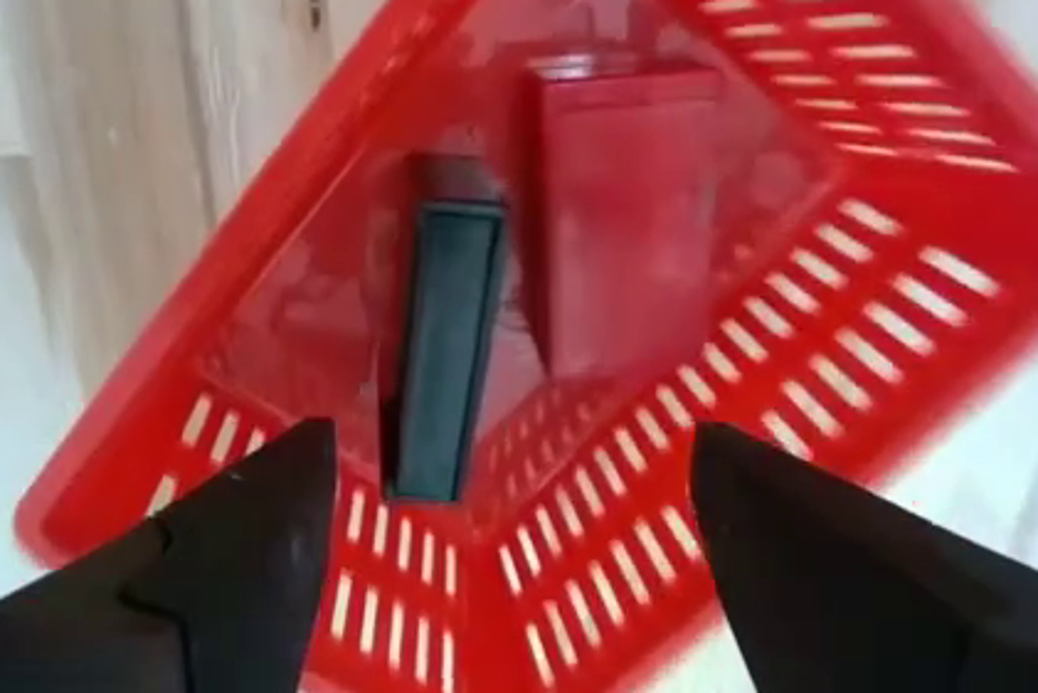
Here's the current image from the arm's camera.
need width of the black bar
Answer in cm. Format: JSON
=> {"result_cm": 1.5}
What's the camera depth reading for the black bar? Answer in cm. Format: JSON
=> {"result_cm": 14.2}
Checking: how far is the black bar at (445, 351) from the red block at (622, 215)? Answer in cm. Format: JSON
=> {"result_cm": 4.5}
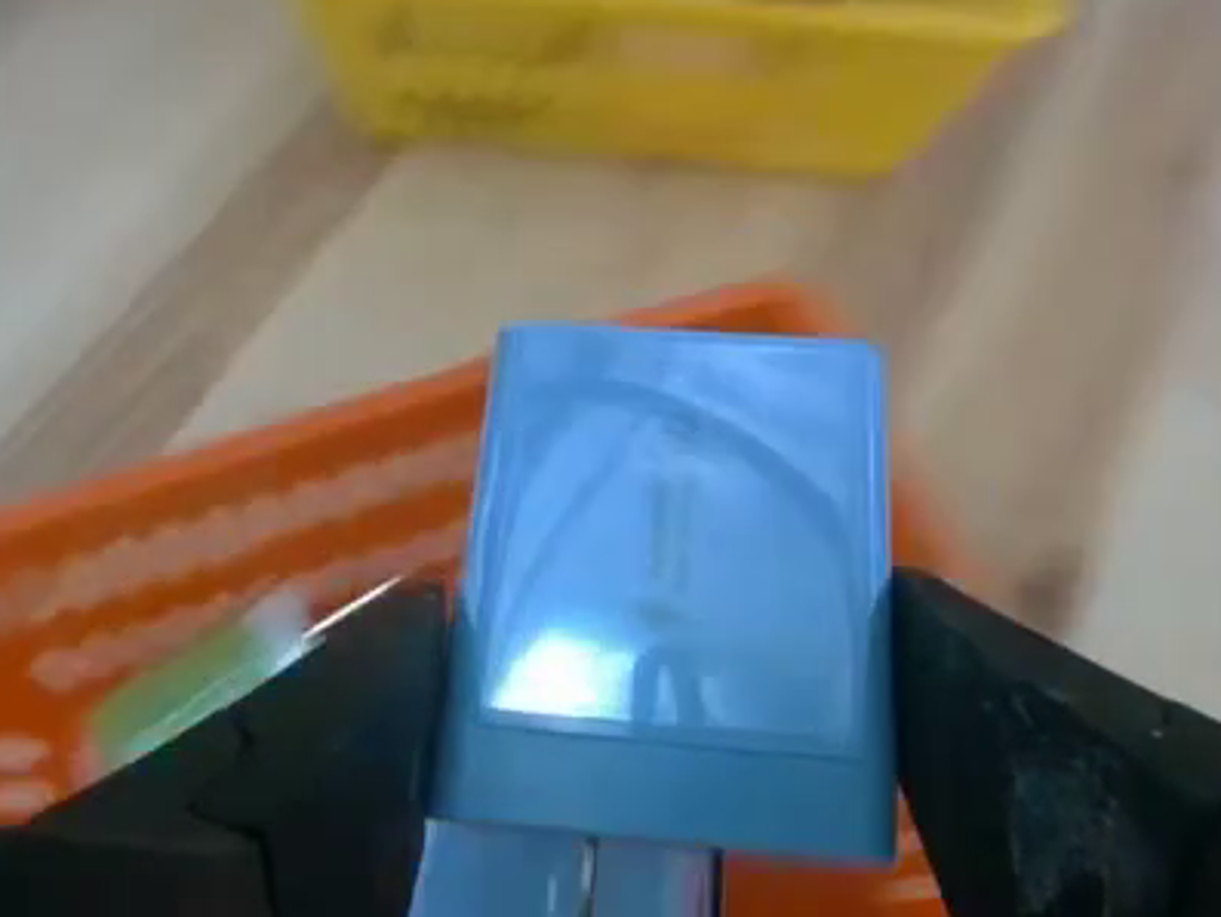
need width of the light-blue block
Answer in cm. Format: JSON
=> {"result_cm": 4.2}
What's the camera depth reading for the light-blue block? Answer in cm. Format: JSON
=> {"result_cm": 10.0}
